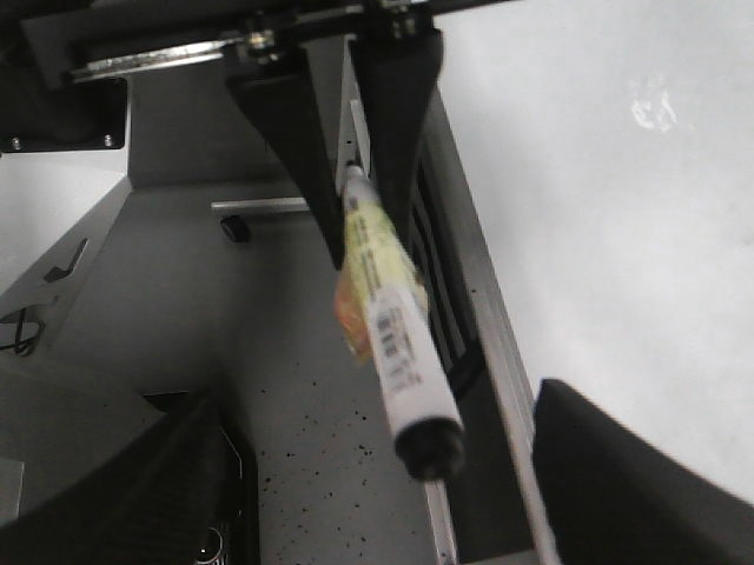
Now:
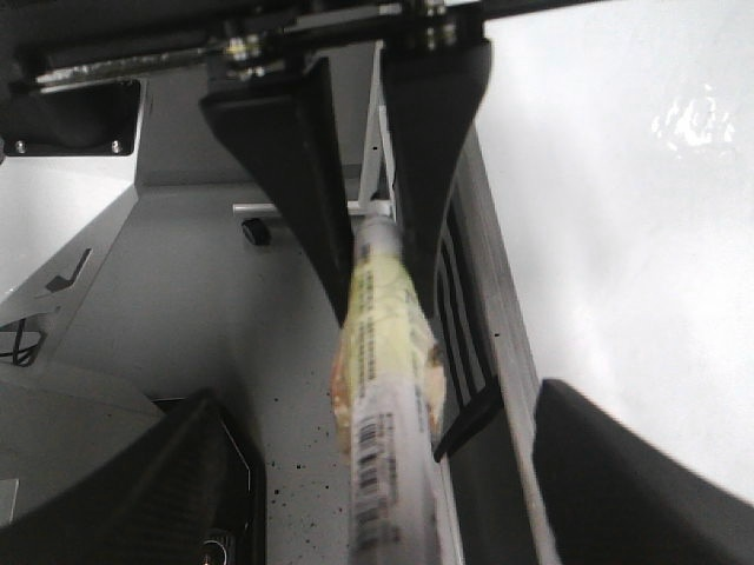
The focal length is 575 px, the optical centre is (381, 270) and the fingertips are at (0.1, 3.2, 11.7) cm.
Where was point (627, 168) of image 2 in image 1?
[580, 140]
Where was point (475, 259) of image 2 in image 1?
[450, 224]
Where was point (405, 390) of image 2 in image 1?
[405, 293]
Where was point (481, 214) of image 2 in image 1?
[454, 183]
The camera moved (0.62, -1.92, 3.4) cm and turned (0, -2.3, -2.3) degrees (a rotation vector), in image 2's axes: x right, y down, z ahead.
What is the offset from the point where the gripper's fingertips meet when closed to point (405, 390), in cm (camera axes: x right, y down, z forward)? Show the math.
In image 1: (405, 293)
Lens distortion: small
Corrected for the turn = (405, 293) rotated by (0, 2.3, 2.3) degrees = (427, 294)
Shift in y = 294 - 390 = -96 px
Pixels from centre = 294 - 270 = 24 px
Depth = (focal length · move down - pixels from centre · move ahead) / shift = (575 · (-1.92) - 24 · 3.4) / (-96) = (-1104 - 81.6) / (-96) = -1185.6 / (-96) = 12.3 cm
Right of the camera = (x - centre x) · depth / focal length = (405 - 381) · 12.3 / 575 = 0.5 cm
Down from the camera = (y - centre y) · depth / focal length = (390 - 270) · 12.3 / 575 = 2.6 cm
Offset = (right, down, depth) - fingertips = (0.5, 2.6, 12.3) - (0.1, 3.2, 11.7) = (0.4, -0.6, 0.6) cm
Is that point where the fingertips would close? maybe
